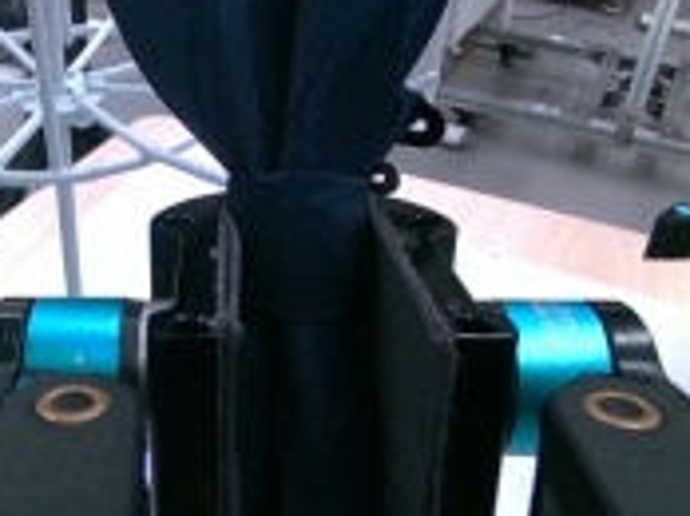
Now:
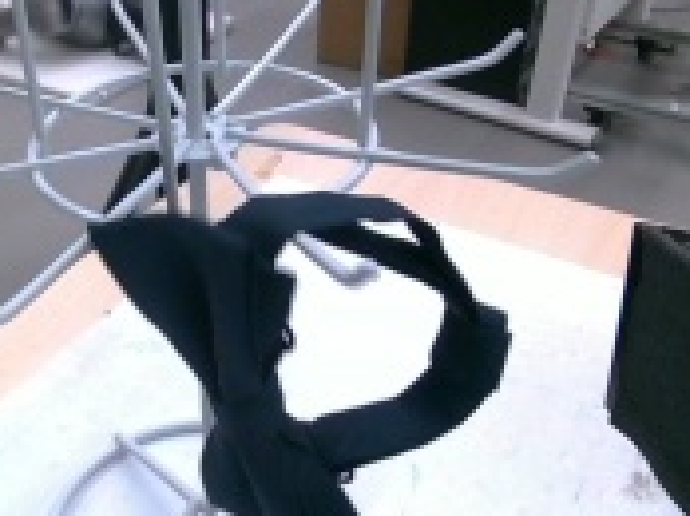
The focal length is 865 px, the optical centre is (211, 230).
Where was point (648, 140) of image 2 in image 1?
[511, 139]
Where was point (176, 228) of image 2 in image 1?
moved
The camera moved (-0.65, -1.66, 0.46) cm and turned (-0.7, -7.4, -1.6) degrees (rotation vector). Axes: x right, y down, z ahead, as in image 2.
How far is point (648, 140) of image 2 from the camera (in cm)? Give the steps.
Same point in image 1: (511, 139)
Lens distortion: small
With the camera's turn undone = (511, 139) rotated by (0.7, 7.4, 1.6) degrees = (646, 133)
Parallax in y = 133 - 140 = -7 px, too small to triangulate
Depth by eye ≈ 206.3 cm
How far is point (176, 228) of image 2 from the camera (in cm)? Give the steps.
Same point in image 1: it moved, so can't triangulate
Depth by eye ≈ 18.5 cm
